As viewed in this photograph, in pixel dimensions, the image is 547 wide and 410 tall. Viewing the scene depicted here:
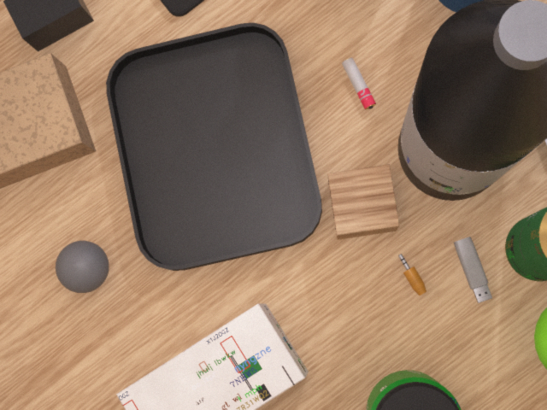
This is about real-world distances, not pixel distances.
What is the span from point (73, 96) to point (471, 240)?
35.0 cm

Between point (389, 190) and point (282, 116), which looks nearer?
point (389, 190)

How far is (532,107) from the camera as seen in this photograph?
1.529 feet

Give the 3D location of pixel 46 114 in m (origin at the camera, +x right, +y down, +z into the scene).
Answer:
(-0.183, -0.073, 0.715)

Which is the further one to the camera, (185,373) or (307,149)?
(307,149)

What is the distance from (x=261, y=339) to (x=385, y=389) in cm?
9.7

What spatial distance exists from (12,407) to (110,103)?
264 mm

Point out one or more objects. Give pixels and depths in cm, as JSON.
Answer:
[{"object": "box", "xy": [223, 369], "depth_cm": 65.4}, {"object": "tray", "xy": [213, 147], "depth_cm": 74.2}, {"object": "plug", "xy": [413, 278], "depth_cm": 70.9}, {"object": "block", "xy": [363, 202], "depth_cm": 68.1}]

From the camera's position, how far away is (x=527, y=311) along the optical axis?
0.710 m

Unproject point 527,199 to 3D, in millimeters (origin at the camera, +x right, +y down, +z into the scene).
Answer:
(207, -5, 720)

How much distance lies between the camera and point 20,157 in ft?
2.337

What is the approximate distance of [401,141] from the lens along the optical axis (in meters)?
0.690

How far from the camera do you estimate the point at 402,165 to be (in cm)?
71.8

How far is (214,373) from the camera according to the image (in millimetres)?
654

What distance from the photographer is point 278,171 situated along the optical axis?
0.735 meters

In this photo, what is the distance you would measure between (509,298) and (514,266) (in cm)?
2.8

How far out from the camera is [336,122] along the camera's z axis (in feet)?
2.426

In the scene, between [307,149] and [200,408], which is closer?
[200,408]
